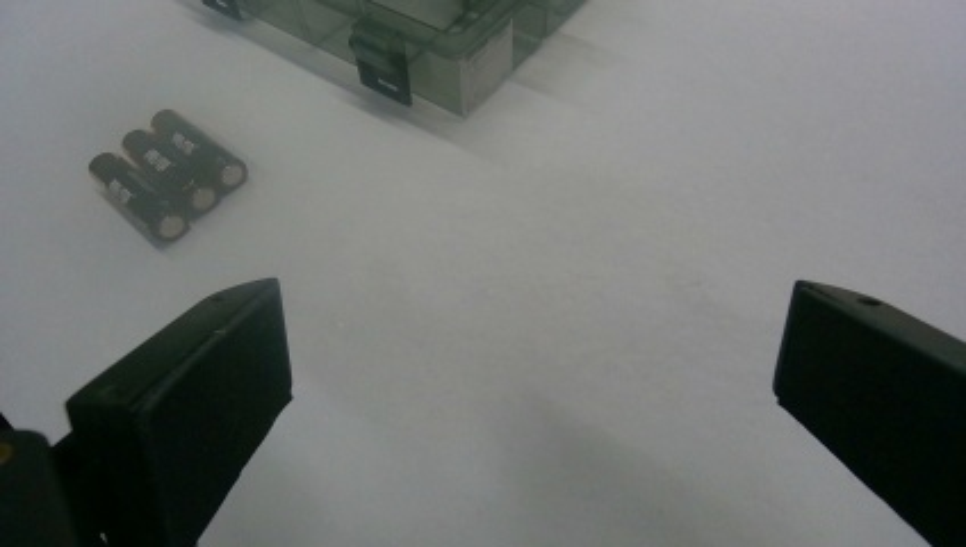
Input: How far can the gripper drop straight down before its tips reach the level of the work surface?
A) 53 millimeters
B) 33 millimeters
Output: A
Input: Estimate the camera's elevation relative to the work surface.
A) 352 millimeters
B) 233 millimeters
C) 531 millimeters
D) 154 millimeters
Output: D
